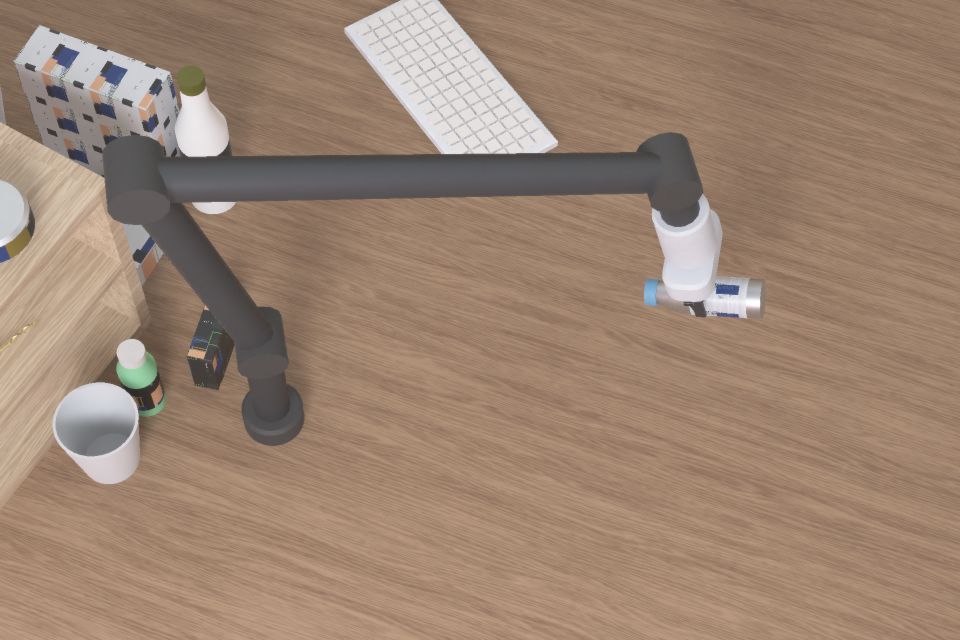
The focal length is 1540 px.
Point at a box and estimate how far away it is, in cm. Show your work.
Pixel: (93, 97)
Opposite edges: (21, 83), (176, 138)
Size in the image = √((176 - 21)² + (138 - 83)²) = 164 px
True size ≈ 18.3 cm
Depth = focal length · true size / size in the image = 1540 · 18.3 / 164 = 171.8 cm
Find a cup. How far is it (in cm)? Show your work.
Pixel: (100, 431)
Opposite edges: (96, 383), (96, 481)
Size in the image = 481 - 383 = 98 px
True size ≈ 10.8 cm
Depth = focal length · true size / size in the image = 1540 · 10.8 / 98 = 169.7 cm
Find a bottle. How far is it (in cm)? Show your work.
Pixel: (140, 377)
Opposite edges: (121, 383), (158, 371)
Size in the image = √((158 - 121)² + (383 - 371)²) = 39 px
True size ≈ 4.3 cm
Depth = focal length · true size / size in the image = 1540 · 4.3 / 39 = 169.8 cm
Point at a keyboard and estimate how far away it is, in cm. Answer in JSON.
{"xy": [447, 81], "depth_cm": 198.1}
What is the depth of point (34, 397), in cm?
174.0
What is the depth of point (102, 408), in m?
1.696
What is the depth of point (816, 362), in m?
1.816
